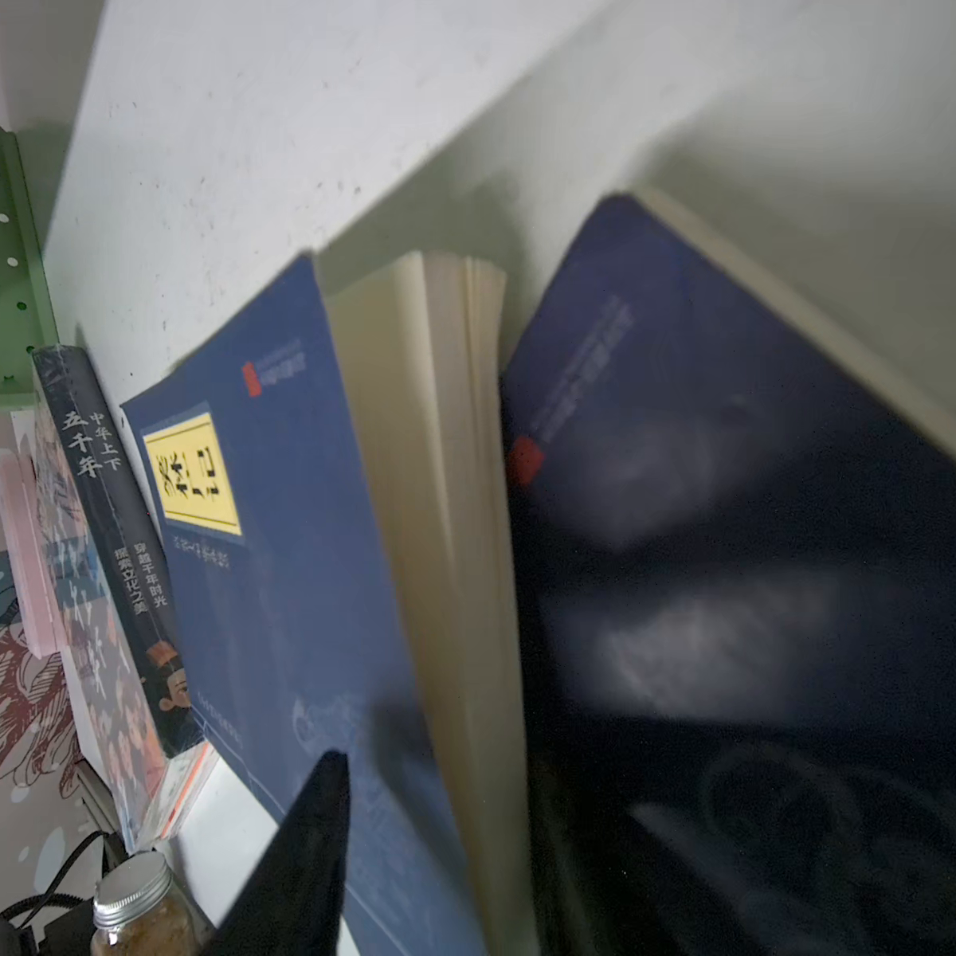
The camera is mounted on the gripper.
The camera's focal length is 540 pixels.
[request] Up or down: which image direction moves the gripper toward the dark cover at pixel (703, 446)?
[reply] Up
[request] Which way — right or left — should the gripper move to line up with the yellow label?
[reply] Left
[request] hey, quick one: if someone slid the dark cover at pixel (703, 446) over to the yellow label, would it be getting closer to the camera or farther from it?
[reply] Farther
